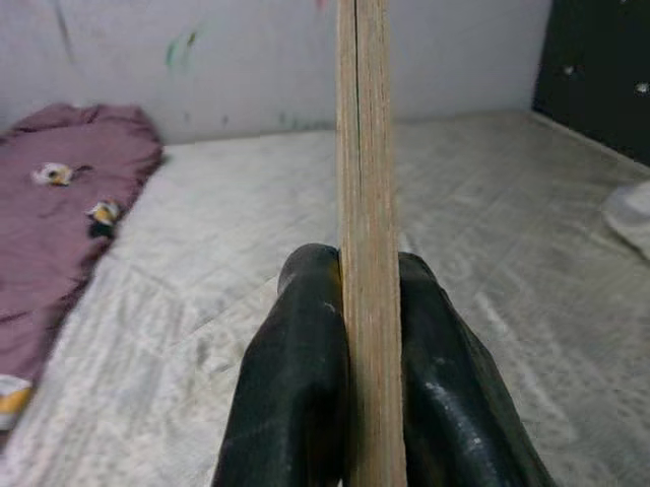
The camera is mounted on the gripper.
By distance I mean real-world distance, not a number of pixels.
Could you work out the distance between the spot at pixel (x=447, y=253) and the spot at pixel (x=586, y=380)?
About 29.1 centimeters.

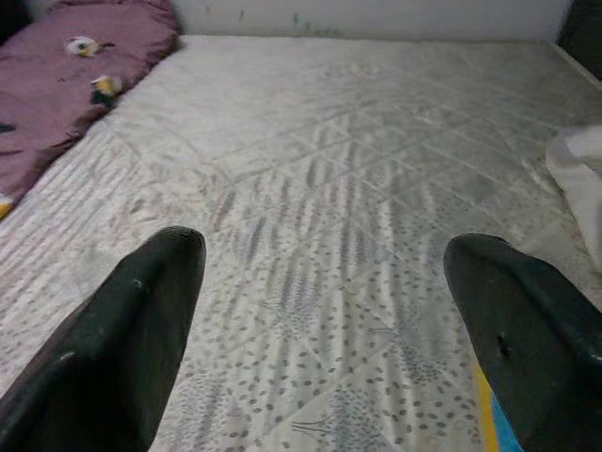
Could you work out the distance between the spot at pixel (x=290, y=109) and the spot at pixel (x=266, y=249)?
About 44.8 centimeters.

